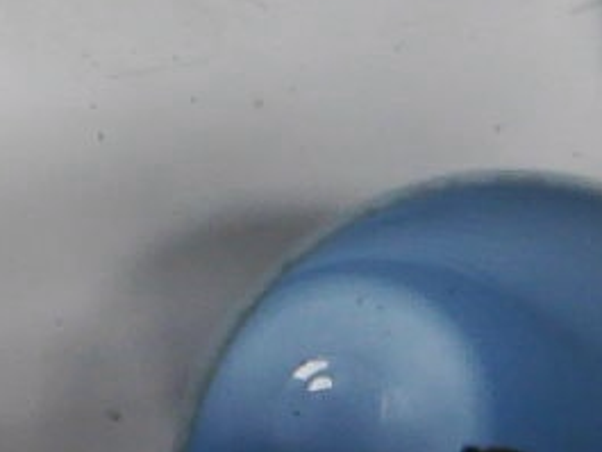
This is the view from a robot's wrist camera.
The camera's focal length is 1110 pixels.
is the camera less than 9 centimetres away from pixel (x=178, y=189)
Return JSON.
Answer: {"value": false}
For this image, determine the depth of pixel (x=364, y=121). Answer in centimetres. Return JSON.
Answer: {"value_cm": 20.5}
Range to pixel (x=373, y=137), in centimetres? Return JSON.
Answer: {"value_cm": 20.5}
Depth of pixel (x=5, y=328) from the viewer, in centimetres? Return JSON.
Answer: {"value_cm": 18.9}
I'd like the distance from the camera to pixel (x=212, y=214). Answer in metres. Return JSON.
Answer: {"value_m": 0.198}
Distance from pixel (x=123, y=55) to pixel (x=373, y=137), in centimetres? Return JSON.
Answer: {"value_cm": 4.7}
